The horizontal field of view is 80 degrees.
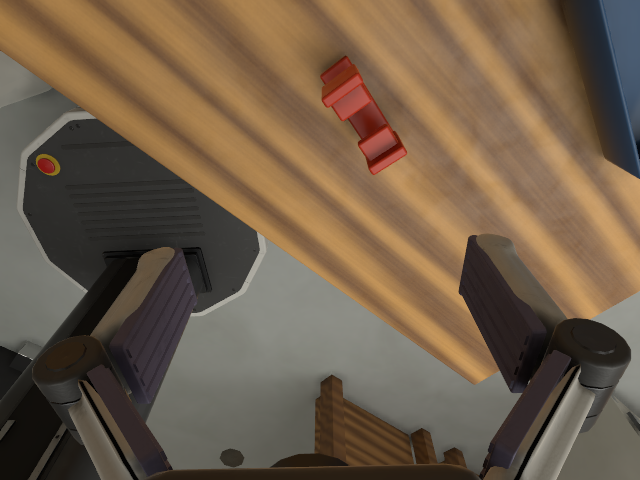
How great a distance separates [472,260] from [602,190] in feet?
1.062

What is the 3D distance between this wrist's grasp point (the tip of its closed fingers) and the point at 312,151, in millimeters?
223

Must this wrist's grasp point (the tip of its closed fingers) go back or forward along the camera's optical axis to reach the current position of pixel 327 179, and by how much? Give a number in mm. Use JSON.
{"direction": "forward", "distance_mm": 219}

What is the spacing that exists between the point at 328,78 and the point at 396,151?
8.3 cm

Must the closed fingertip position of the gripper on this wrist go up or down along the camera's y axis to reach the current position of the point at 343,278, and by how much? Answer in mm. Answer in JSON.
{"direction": "down", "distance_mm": 32}

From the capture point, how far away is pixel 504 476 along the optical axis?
2.75 inches

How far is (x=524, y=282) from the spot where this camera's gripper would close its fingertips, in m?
0.063

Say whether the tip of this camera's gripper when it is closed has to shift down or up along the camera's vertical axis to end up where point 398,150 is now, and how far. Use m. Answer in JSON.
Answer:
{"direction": "up", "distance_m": 0.074}

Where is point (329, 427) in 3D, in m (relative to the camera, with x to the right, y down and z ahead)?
(0.034, 0.673, 1.371)

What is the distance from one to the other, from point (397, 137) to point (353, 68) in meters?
0.060

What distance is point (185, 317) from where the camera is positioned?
13.0 cm

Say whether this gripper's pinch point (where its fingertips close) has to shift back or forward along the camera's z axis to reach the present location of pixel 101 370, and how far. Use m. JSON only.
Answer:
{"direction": "back", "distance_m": 0.048}

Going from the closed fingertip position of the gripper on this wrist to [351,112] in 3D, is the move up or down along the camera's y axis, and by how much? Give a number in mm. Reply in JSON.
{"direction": "up", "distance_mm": 100}

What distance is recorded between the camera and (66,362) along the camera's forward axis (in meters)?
0.088

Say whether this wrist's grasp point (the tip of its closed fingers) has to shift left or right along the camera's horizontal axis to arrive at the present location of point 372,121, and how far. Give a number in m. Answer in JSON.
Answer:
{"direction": "right", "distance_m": 0.042}

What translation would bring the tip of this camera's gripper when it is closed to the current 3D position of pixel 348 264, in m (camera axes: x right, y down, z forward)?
(0.029, 0.016, 0.271)

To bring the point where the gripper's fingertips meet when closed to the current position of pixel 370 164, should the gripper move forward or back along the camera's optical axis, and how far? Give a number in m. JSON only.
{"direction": "forward", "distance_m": 0.148}

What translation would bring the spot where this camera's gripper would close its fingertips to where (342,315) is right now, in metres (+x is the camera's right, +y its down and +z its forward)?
(0.079, 0.261, 1.237)

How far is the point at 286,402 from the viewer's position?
1652mm

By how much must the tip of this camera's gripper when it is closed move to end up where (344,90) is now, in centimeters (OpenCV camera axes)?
(1.4, -10.9, 11.6)
